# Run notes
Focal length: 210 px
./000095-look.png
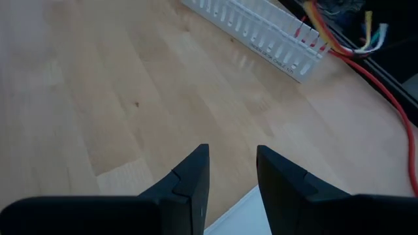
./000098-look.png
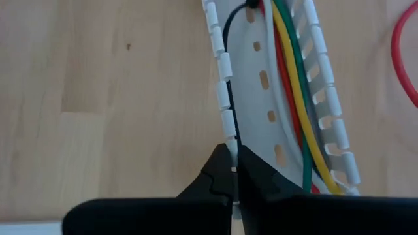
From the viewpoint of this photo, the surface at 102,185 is 17.9 cm away.
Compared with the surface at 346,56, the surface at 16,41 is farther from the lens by 3.9 cm.
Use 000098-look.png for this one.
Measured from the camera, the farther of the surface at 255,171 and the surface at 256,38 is the surface at 256,38.
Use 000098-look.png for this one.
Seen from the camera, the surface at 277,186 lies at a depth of 6.4 cm.
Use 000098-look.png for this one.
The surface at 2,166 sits 19.2 cm from the camera.
